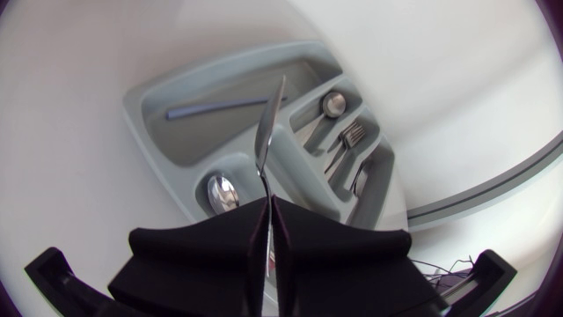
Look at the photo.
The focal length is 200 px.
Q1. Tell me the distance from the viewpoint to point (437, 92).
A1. 44.4 cm

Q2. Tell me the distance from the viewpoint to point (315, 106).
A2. 32.6 cm

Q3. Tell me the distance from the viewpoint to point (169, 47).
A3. 20.2 cm

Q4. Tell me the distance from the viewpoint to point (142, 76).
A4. 16.9 cm

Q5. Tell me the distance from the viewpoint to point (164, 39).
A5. 20.0 cm

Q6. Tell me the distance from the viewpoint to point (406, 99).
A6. 51.8 cm

